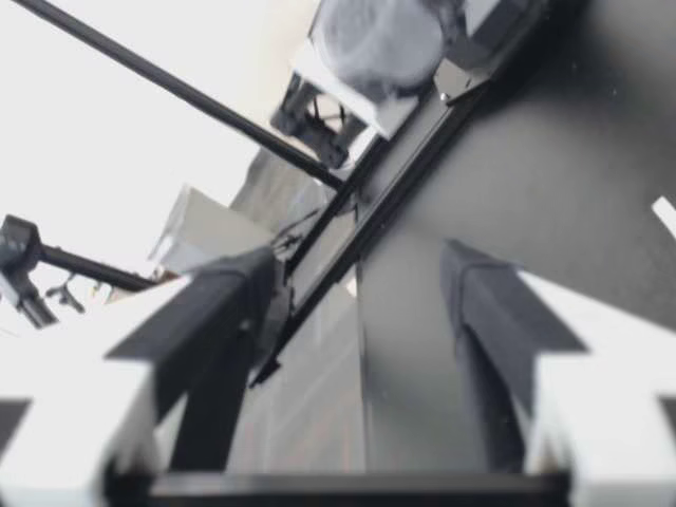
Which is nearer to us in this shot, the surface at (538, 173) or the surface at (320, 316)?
the surface at (538, 173)

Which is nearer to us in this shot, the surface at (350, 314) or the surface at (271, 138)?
the surface at (350, 314)

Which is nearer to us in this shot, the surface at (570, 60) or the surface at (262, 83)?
the surface at (570, 60)

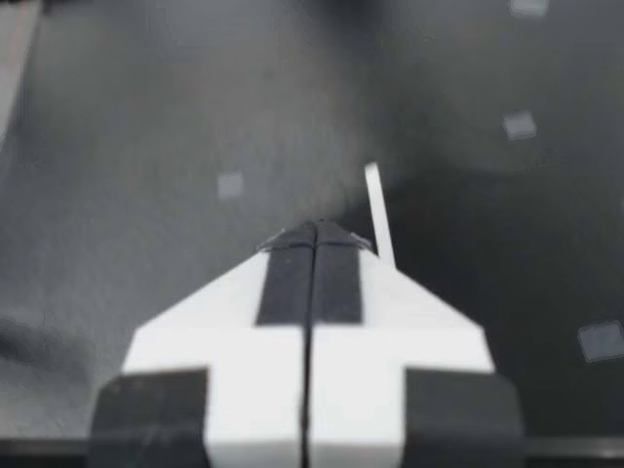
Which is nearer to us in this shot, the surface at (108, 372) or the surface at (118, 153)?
the surface at (108, 372)

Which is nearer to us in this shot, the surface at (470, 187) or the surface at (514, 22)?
the surface at (470, 187)

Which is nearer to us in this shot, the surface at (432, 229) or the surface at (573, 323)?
the surface at (573, 323)

